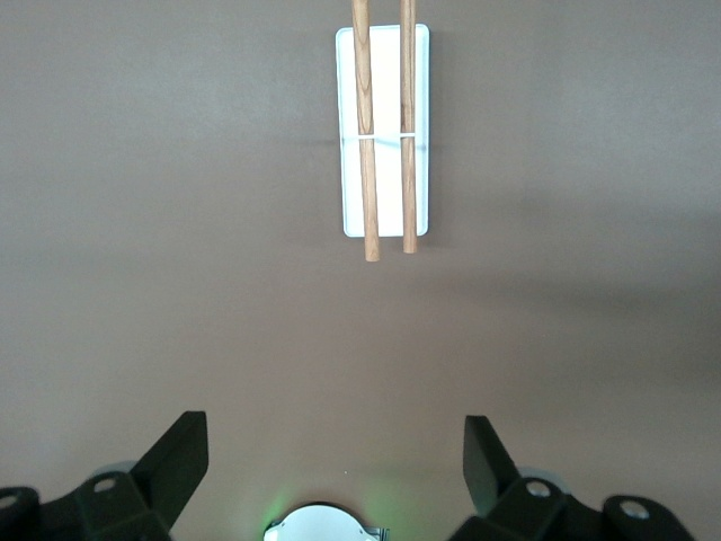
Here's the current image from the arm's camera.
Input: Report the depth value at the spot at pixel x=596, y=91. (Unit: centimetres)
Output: It's roughly 50.3 centimetres from the lens.
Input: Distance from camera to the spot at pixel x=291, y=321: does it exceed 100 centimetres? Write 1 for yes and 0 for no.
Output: 0
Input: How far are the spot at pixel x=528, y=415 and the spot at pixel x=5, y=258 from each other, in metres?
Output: About 0.769 metres, straight-line.
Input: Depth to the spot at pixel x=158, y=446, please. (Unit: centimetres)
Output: That's 12.7 centimetres.
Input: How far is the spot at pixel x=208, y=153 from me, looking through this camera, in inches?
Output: Approximately 21.5 inches.
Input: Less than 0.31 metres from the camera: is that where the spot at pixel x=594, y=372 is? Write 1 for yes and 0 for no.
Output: 0
